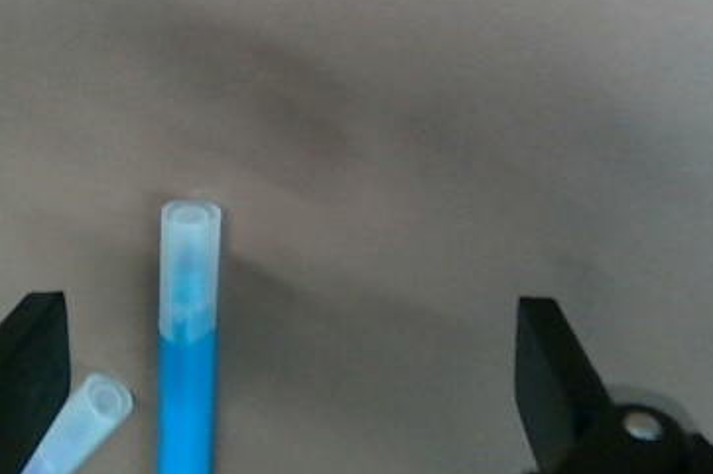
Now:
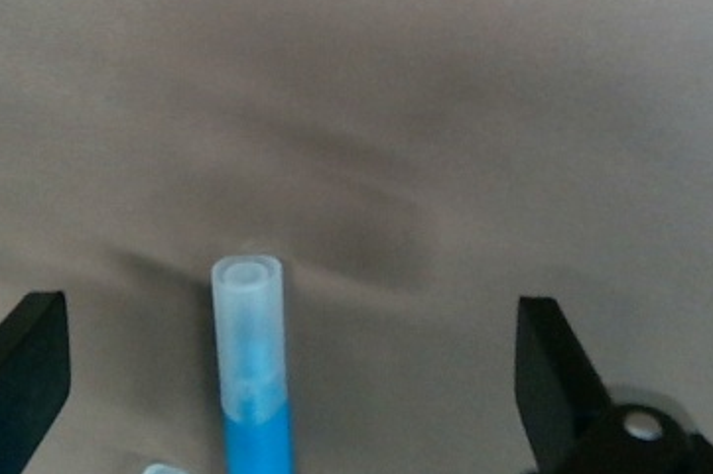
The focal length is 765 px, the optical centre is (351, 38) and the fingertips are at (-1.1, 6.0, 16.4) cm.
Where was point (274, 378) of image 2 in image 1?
[206, 306]
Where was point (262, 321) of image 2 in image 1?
[200, 256]
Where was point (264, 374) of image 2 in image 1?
[198, 301]
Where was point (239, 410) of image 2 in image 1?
[173, 330]
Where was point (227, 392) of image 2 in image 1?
[164, 313]
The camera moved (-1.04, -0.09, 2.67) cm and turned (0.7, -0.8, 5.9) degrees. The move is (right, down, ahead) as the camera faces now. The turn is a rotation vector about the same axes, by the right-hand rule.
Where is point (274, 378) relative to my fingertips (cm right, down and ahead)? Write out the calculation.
Match in image 1: (206, 306)
Lens distortion: small
Without the rotation = (206, 306) rotated by (-0.7, 0.8, -5.9) degrees = (245, 329)
Disparity in y = 329 - 378 = -49 px
Pixels from centre = 329 - 38 = 291 px
Depth = (focal length * move down - pixels from centre * move ahead) / disparity = (765 * (-0.09) - 291 * 2.67) / (-49) = (-68.85 - 776.97) / (-49) = -845.82 / (-49) = 17.3 cm
Right of the camera = (x - centre x) * depth / focal length = (274 - 351) * 17.3 / 765 = -1.7 cm
Down from the camera = (y - centre y) * depth / focal length = (378 - 38) * 17.3 / 765 = 7.7 cm
Offset = (right, down, depth) - fingertips = (-1.7, 7.7, 17.3) - (-1.1, 6.0, 16.4) = (-0.6, 1.7, 0.9) cm
If I closed now, would that point be between the fingertips? no
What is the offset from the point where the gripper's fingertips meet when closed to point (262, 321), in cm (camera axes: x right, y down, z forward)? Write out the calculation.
Match in image 1: (200, 256)
Lens distortion: small
Without the rotation = (200, 256) rotated by (-0.7, 0.8, -5.9) degrees = (234, 279)
Disparity in y = 279 - 321 = -42 px
Pixels from centre = 279 - 38 = 241 px
Depth = (focal length * move down - pixels from centre * move ahead) / disparity = (765 * (-0.09) - 241 * 2.67) / (-42) = (-68.85 - 643.47) / (-42) = -712.32 / (-42) = 17.0 cm
Right of the camera = (x - centre x) * depth / focal length = (262 - 351) * 17.0 / 765 = -2.0 cm
Down from the camera = (y - centre y) * depth / focal length = (321 - 38) * 17.0 / 765 = 6.3 cm
Offset = (right, down, depth) - fingertips = (-2.0, 6.3, 17.0) - (-1.1, 6.0, 16.4) = (-0.9, 0.3, 0.6) cm
If I closed now, would that point be between the fingertips? maybe
